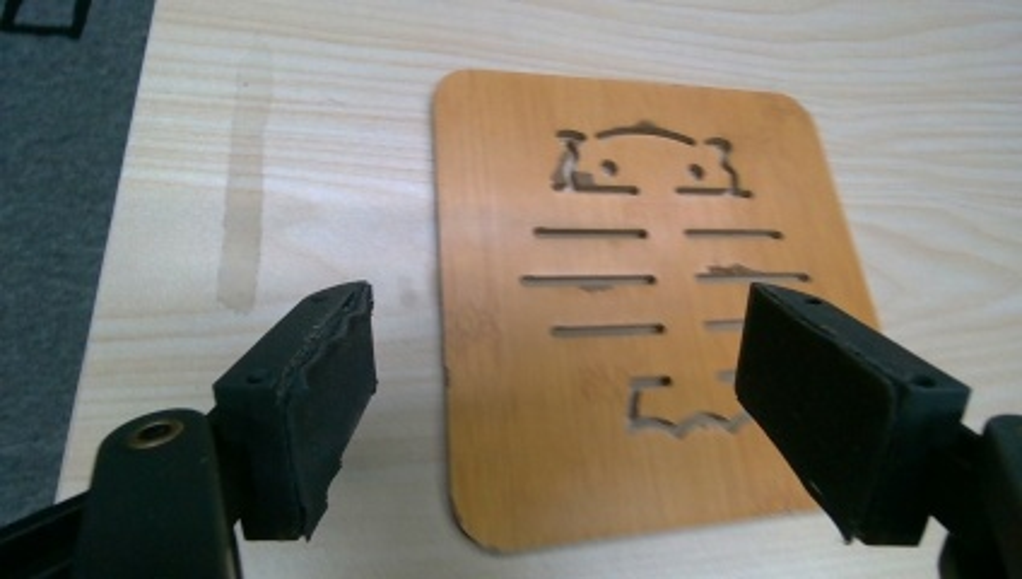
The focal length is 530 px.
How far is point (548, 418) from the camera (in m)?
0.139
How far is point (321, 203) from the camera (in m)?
0.146
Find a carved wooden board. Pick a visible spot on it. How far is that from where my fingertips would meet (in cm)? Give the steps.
Where the fingertips would meet: pixel (555, 324), depth ≈ 11.4 cm
Carved wooden board: pixel (637, 196), depth ≈ 16.8 cm
Ahead = object depth − fingertip depth = 16.8 − 11.4 = 5.4 cm
Right of the fingertips ≈ 3.1 cm
Down from the fingertips ≈ -3.7 cm
Distance = √(ahead² + right² + down²) = √(5.4² + 3.1² + (-3.7)²) = 7.2 cm
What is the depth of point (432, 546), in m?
0.125
